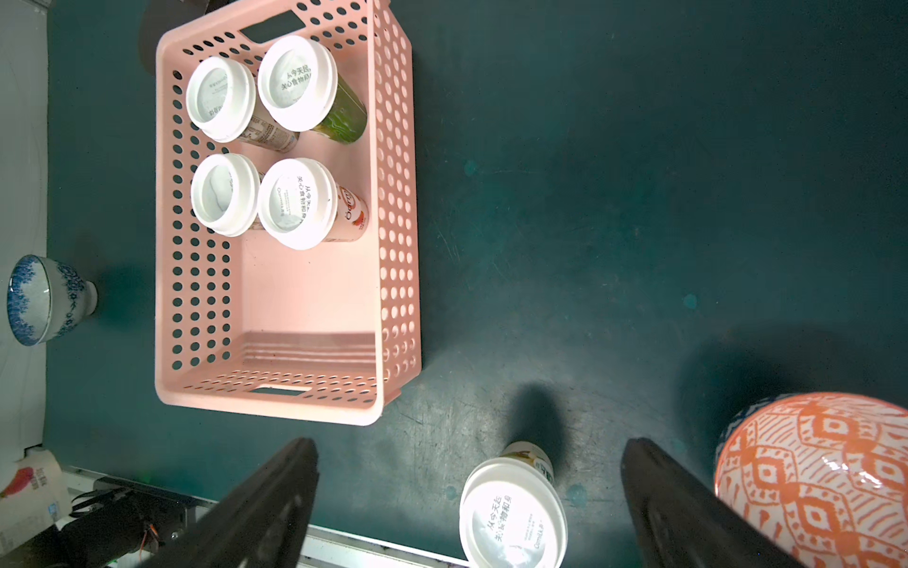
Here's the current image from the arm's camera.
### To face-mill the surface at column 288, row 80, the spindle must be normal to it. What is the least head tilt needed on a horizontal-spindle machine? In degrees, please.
67

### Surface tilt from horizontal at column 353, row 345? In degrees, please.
1

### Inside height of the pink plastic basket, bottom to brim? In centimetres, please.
9

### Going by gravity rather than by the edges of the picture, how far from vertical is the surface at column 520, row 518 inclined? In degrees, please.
85

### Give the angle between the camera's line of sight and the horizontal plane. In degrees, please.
70

